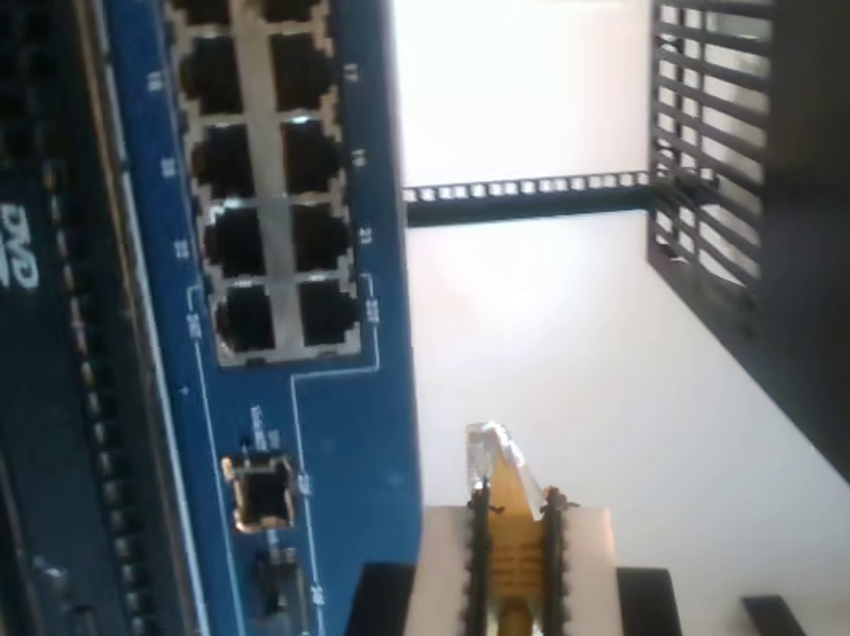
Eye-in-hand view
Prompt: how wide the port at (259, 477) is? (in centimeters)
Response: Somewhere near 1.1 cm.

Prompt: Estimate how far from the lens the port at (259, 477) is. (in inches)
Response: That's 7.5 in.

